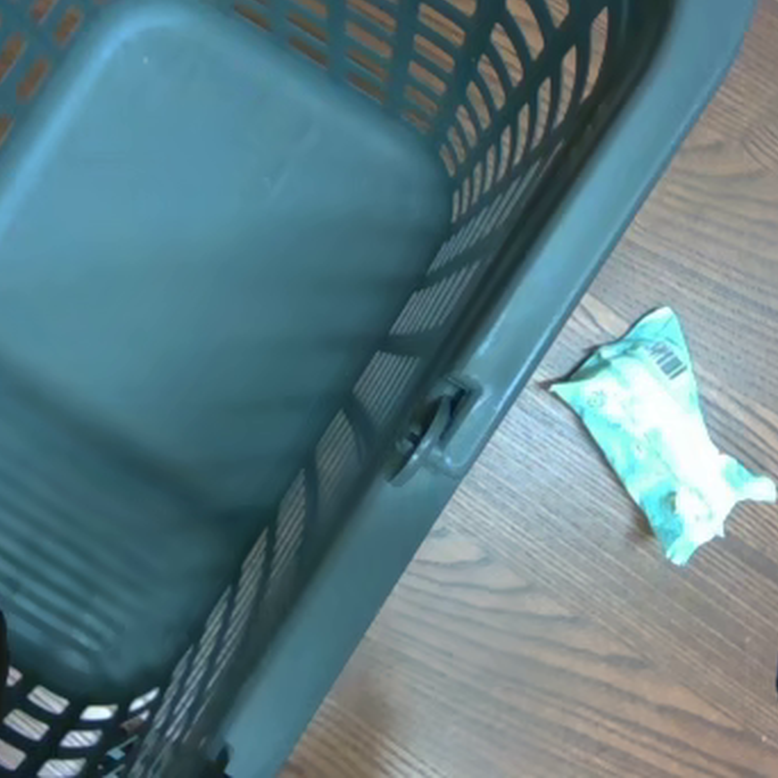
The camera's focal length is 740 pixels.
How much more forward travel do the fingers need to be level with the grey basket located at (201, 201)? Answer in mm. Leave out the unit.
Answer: 346
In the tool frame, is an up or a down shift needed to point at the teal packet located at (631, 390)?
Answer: down
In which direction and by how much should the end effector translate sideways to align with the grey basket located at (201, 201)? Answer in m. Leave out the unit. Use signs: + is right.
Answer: -0.103
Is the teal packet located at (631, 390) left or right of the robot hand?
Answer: right
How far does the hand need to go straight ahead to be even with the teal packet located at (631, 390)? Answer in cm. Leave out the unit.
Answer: 31.8
